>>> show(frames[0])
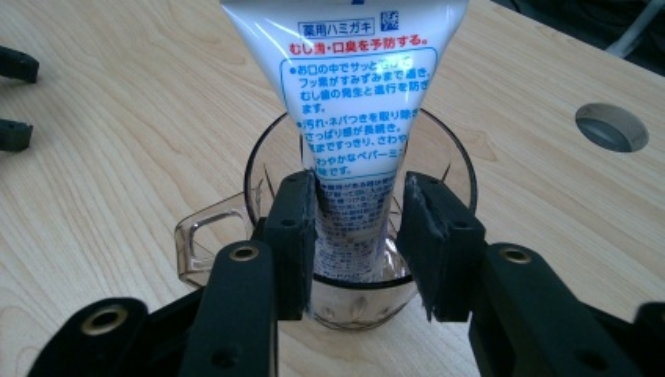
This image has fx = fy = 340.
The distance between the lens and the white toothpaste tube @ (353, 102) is 7.5 cm.
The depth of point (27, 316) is 18.9 cm.
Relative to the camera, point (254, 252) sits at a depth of 6.9 cm.
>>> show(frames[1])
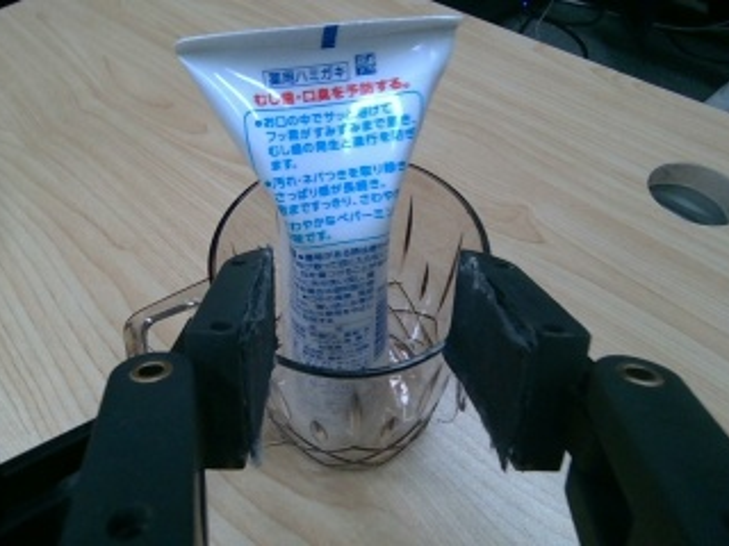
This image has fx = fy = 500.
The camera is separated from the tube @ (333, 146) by 11.3 cm.
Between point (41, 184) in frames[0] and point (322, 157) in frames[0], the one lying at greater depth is point (41, 184) in frames[0].
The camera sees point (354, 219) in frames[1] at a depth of 11.6 cm.
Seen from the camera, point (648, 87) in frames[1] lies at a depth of 35.2 cm.
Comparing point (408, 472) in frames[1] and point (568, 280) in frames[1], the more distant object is point (568, 280) in frames[1].
